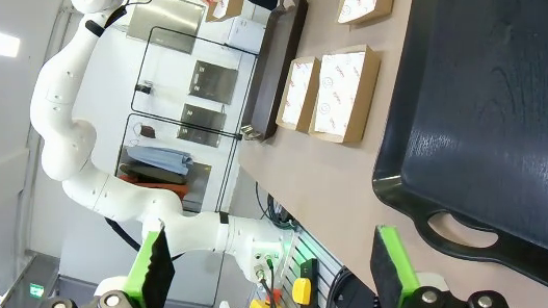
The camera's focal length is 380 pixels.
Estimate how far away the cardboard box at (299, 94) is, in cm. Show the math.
Physical span ≈ 14.5 cm
Edges: (291, 129), (309, 57)
Apparent span = √((309 − 291)² + (129 − 57)²) = 74 px
Depth = focal length × physical span ÷ apparent span = 380 × 14.5 ÷ 74 = 74.5 cm
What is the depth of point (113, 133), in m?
3.909
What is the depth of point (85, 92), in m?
3.794
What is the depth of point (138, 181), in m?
3.911
